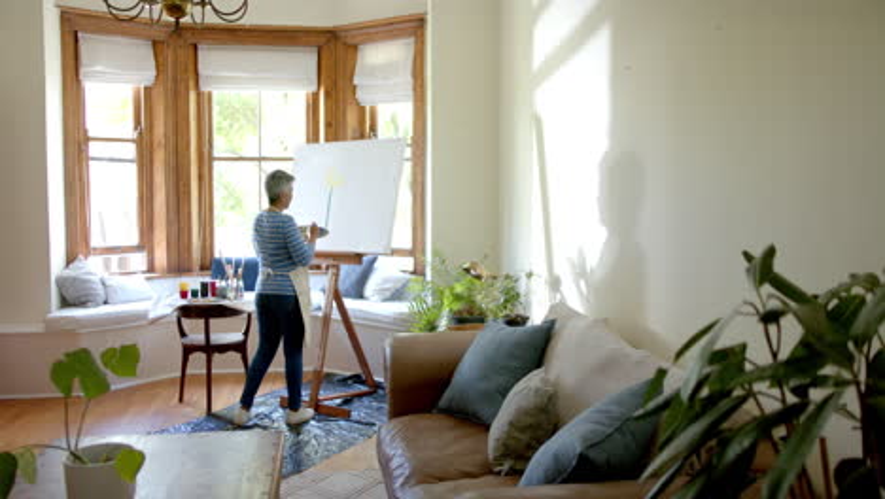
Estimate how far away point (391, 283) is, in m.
5.559
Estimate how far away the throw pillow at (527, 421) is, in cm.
233.4
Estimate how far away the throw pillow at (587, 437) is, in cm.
178.6
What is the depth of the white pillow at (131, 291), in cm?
537.5
